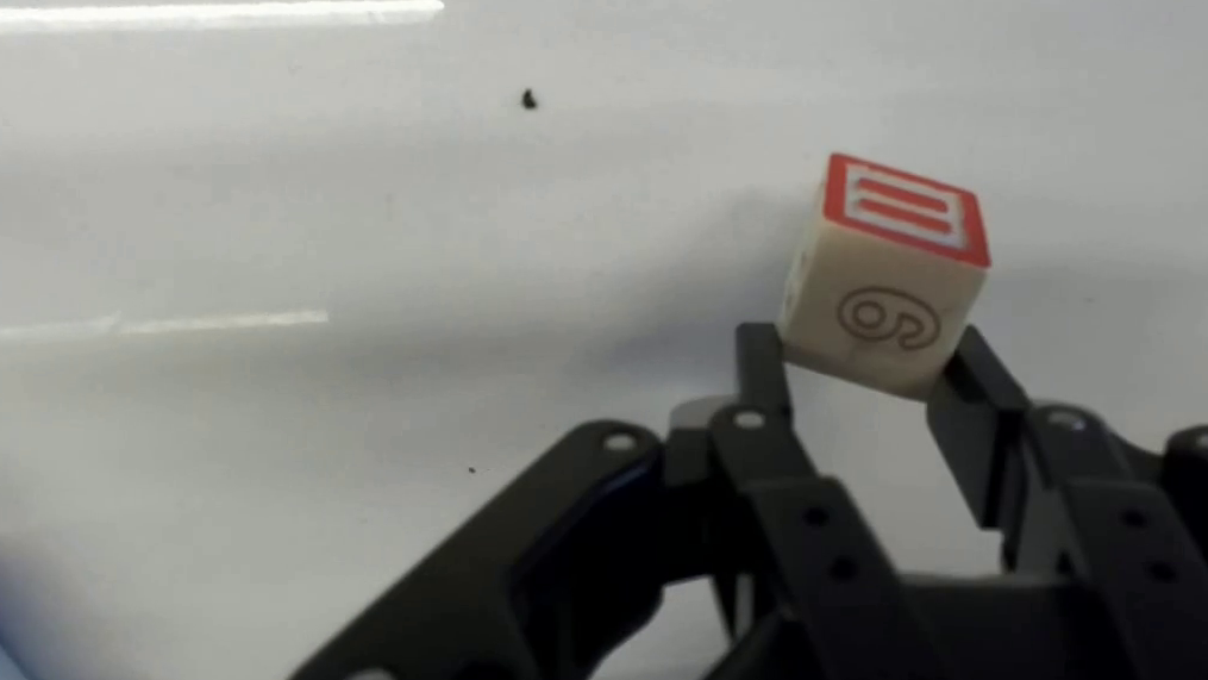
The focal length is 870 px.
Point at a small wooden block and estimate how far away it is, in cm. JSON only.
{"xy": [886, 272], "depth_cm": 14.3}
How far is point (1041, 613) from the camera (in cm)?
9.1
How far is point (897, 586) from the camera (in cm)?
8.6
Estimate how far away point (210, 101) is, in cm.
17.8
